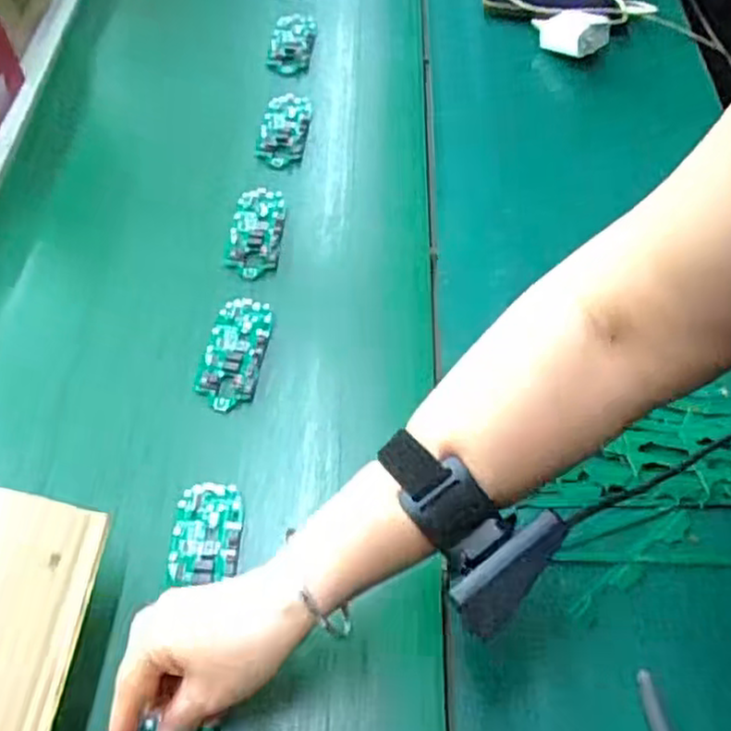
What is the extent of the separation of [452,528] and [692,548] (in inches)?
8.74

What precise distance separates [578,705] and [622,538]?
109 millimetres

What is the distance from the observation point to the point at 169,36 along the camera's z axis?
85.6 cm

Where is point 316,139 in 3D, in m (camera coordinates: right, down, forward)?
(-0.048, -0.222, 0.704)

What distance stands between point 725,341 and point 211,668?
0.930 ft

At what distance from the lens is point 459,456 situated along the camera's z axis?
353 millimetres

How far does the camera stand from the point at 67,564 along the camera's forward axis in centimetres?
41.1

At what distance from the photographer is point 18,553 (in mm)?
401

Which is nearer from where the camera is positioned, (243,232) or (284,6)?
(243,232)

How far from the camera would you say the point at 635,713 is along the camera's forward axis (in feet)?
1.46

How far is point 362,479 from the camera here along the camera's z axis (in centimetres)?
37.9

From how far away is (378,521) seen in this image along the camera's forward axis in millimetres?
354

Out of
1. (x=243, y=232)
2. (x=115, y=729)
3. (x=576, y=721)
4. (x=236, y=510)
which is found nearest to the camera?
(x=115, y=729)

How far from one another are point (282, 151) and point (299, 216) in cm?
6.4

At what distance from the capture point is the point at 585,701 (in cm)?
44.9

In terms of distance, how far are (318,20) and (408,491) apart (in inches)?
23.96

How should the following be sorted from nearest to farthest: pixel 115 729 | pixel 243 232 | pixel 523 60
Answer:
pixel 115 729 < pixel 243 232 < pixel 523 60

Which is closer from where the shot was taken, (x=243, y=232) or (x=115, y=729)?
(x=115, y=729)

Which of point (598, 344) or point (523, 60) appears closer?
point (598, 344)

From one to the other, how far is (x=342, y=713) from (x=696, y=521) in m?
0.27

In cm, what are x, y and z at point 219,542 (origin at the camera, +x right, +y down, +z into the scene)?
(-9.6, 11.6, 48.2)

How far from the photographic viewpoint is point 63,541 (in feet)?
1.36

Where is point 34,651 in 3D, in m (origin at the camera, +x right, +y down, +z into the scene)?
(-0.173, 0.149, 0.383)
